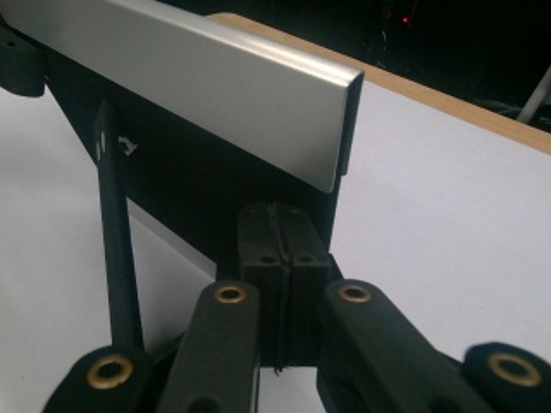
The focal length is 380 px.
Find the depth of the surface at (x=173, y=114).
4.3 inches.

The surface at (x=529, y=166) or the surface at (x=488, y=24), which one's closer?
The surface at (x=529, y=166).

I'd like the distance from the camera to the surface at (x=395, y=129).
14.4 inches.

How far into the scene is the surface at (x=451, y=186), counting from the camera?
12.2 inches.

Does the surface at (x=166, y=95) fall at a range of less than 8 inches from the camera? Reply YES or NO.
YES.

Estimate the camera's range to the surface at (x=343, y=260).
9.4 inches.

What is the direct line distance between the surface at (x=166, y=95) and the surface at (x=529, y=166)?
13.6 inches.

